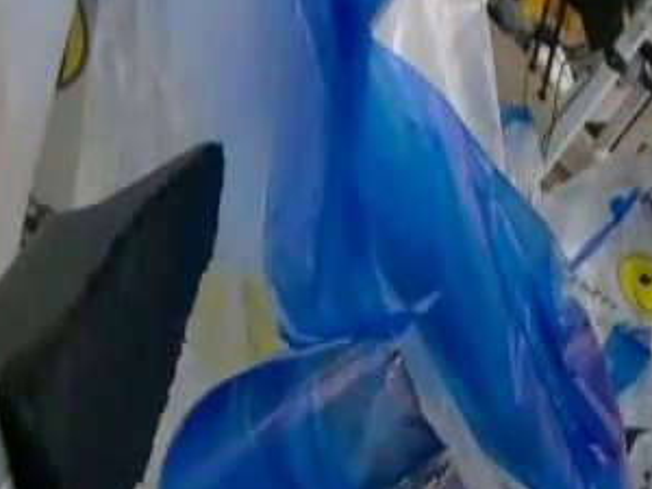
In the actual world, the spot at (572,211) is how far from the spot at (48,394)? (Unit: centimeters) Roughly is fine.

~93 centimetres

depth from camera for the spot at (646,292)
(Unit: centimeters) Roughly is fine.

~91 centimetres

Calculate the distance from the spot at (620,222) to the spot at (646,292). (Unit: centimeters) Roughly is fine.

~8 centimetres

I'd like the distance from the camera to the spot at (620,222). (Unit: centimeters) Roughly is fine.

~90 centimetres

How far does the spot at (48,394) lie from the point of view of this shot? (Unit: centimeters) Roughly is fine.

~9 centimetres

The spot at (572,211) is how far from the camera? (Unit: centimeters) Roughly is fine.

~94 centimetres

